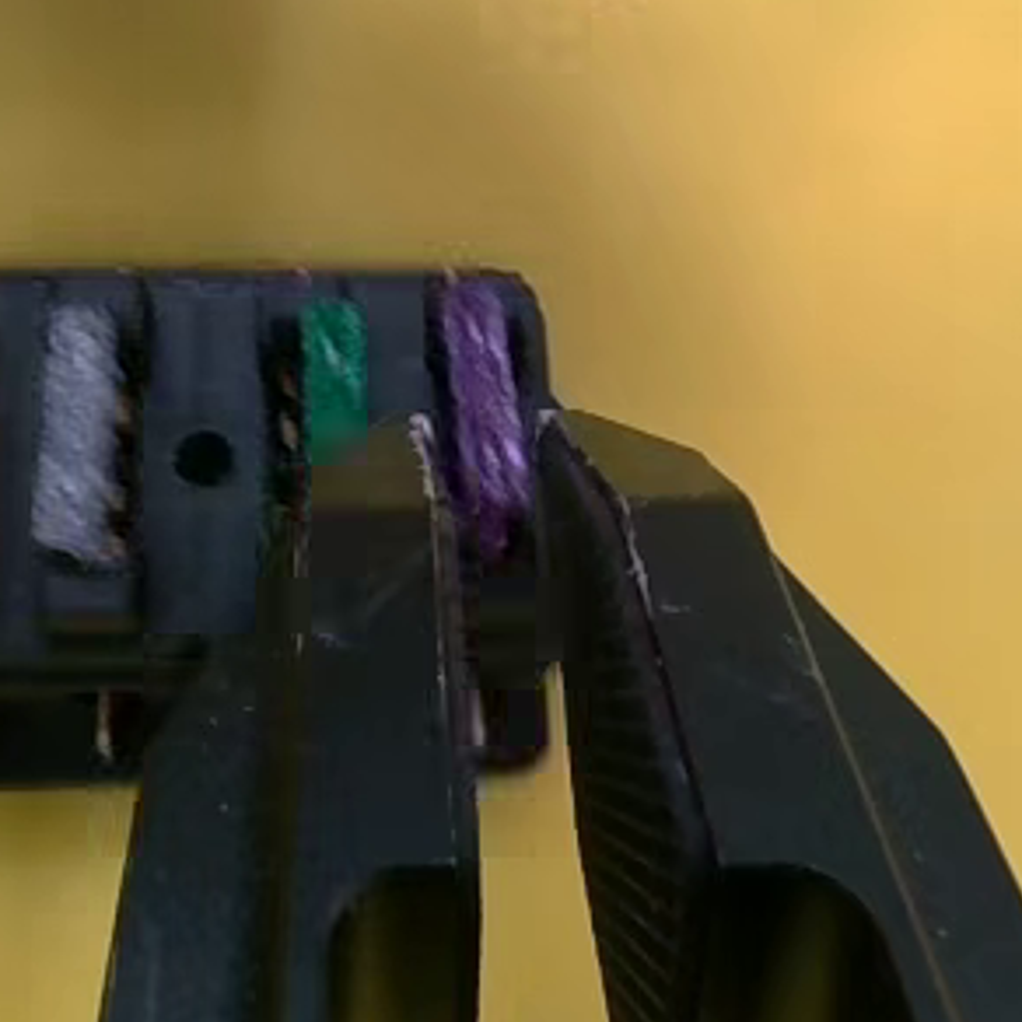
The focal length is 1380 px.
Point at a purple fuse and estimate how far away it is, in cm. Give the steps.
Position in the image: (488, 421)
Opposite edges: (467, 283), (501, 553)
Size in the image = sqrt((501 - 467)^2 + (553 - 283)^2) = 272 px
True size ≈ 2.6 cm
Depth = focal length * true size / size in the image = 1380 * 2.6 / 272 = 13.2 cm
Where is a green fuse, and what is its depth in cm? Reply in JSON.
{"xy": [334, 337], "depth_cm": 12.4}
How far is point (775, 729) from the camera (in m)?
0.066
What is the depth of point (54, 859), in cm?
12.5
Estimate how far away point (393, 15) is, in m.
0.155
